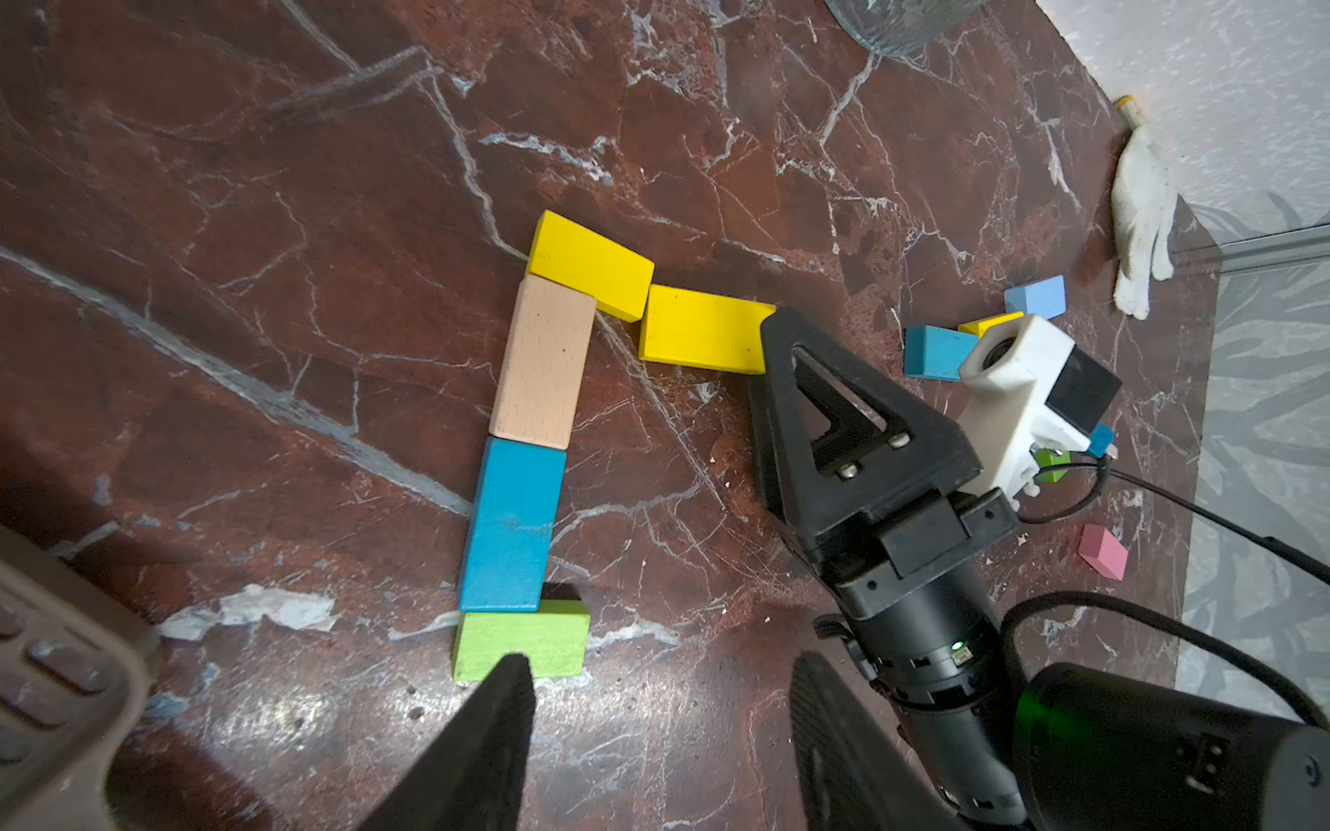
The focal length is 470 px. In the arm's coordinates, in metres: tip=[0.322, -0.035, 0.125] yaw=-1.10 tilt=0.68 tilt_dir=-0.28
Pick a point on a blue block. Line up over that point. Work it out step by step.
Blue block: at (515, 509)
Where the gripper would land: (540, 554)
Offset right in the picture: about -0.010 m
Offset up in the picture: about 0.018 m
Picture right, in the arm's axes = (cos(yaw), sin(yaw)) = (cos(-1.10), sin(-1.10)) = (0.454, -0.891)
Picture up, in the arm's axes = (-sin(yaw), cos(yaw)) = (0.891, 0.454)
Move = offset right * picture right + offset up * picture up = -0.010 * (0.454, -0.891) + 0.018 * (0.891, 0.454) = (0.011, 0.017) m
New position = tip + move = (0.322, -0.035) + (0.011, 0.017) = (0.333, -0.018) m
Length of the move = sqrt(0.011^2 + 0.017^2) = 0.02025 m
Lined up before the move (within 0.02 m)? 0.02025 >= 0.02, so no
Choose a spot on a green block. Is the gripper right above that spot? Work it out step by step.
Green block: at (547, 633)
Where the gripper would land: (540, 554)
Offset right in the picture: about 0.003 m
Offset up in the picture: about -0.031 m
Picture right, in the arm's axes = (cos(yaw), sin(yaw)) = (cos(-1.10), sin(-1.10)) = (0.454, -0.891)
Picture up, in the arm's axes = (-sin(yaw), cos(yaw)) = (0.891, 0.454)
Move = offset right * picture right + offset up * picture up = 0.003 * (0.454, -0.891) + (-0.031) * (0.891, 0.454) = (-0.026, -0.017) m
New position = tip + move = (0.322, -0.035) + (-0.026, -0.017) = (0.296, -0.052) m
Length of the move = sqrt((-0.026)^2 + (-0.017)^2) = 0.031 m
Lined up (within 0.02 m)? 0.031 >= 0.02, so no
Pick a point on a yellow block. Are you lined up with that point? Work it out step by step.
Yellow block: at (575, 257)
Where the gripper would land: (540, 554)
Offset right in the picture: about 0.014 m
Offset up in the picture: about 0.111 m
Picture right, in the arm's axes = (cos(yaw), sin(yaw)) = (cos(-1.10), sin(-1.10)) = (0.454, -0.891)
Picture up, in the arm's axes = (-sin(yaw), cos(yaw)) = (0.891, 0.454)
Move = offset right * picture right + offset up * picture up = 0.014 * (0.454, -0.891) + 0.111 * (0.891, 0.454) = (0.105, 0.038) m
New position = tip + move = (0.322, -0.035) + (0.105, 0.038) = (0.427, 0.003) m
Length of the move = sqrt(0.105^2 + 0.038^2) = 0.112 m
Lined up (within 0.02 m)? 0.112 >= 0.02, so no
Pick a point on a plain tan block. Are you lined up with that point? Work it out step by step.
Plain tan block: at (556, 313)
Where the gripper would land: (540, 554)
Offset right in the picture: about 0.006 m
Offset up in the picture: about 0.089 m
Picture right, in the arm's axes = (cos(yaw), sin(yaw)) = (cos(-1.10), sin(-1.10)) = (0.454, -0.891)
Picture up, in the arm's axes = (-sin(yaw), cos(yaw)) = (0.891, 0.454)
Move = offset right * picture right + offset up * picture up = 0.006 * (0.454, -0.891) + 0.089 * (0.891, 0.454) = (0.082, 0.035) m
New position = tip + move = (0.322, -0.035) + (0.082, 0.035) = (0.404, 0.000) m
Length of the move = sqrt(0.082^2 + 0.035^2) = 0.089 m
Lined up (within 0.02 m)? 0.089 >= 0.02, so no
